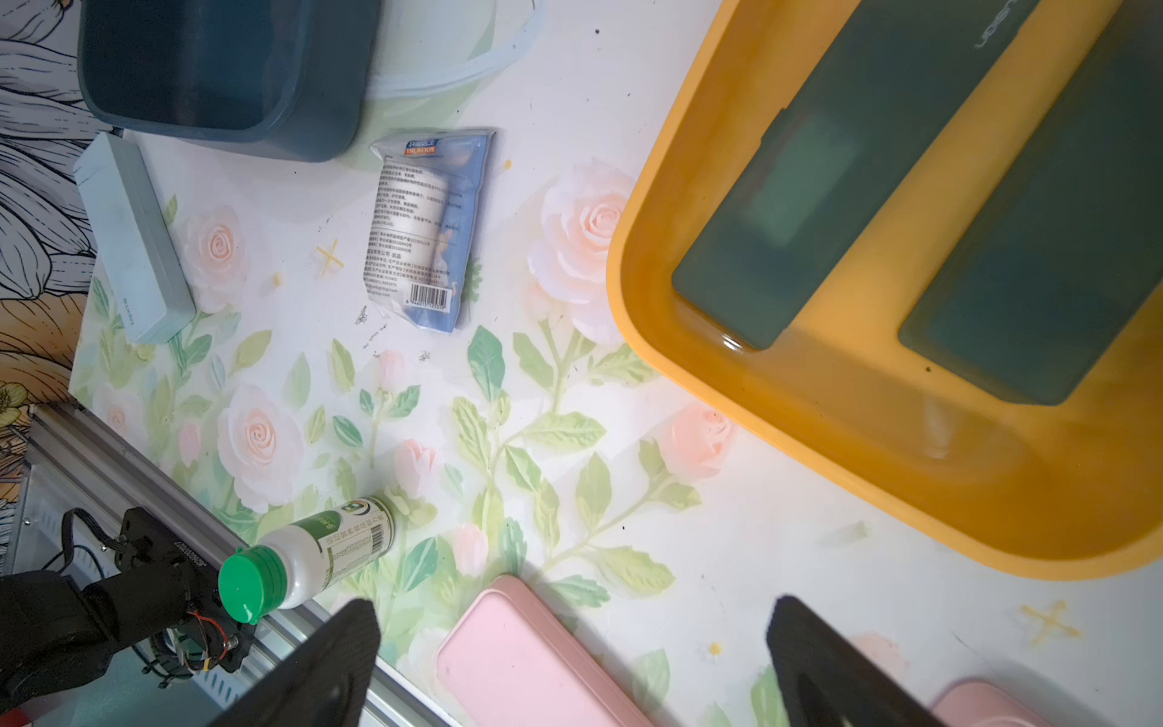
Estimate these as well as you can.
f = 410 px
**How about the bottle at x=276, y=574, does it exceed 100 millimeters across?
a. Yes b. No**
b.

**I want to know how far the bottle at x=276, y=574 is from the camera.
a. 251 millimeters b. 472 millimeters c. 889 millimeters d. 1672 millimeters**
a.

